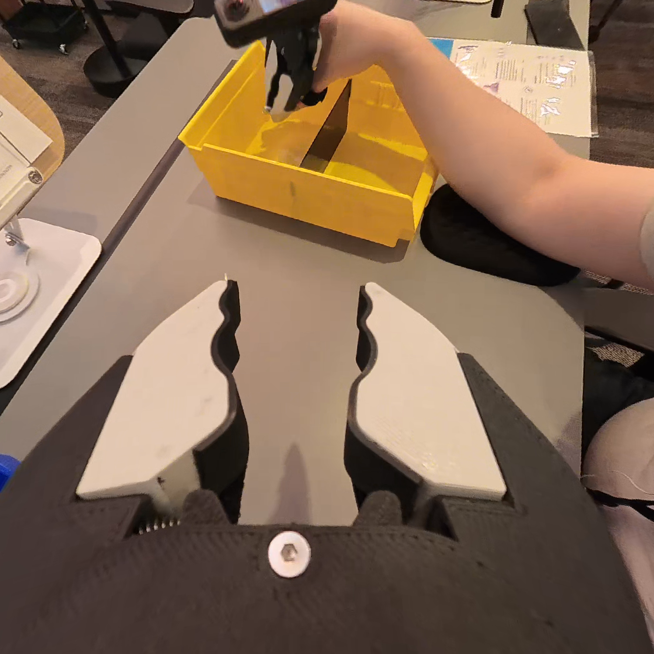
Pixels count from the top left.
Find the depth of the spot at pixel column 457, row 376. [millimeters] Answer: 88 mm
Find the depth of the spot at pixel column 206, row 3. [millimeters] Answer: 1129 mm
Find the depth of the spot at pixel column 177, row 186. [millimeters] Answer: 496 mm
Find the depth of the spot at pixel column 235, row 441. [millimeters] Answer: 73 mm
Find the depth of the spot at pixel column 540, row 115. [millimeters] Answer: 544 mm
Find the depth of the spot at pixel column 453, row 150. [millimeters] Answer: 396 mm
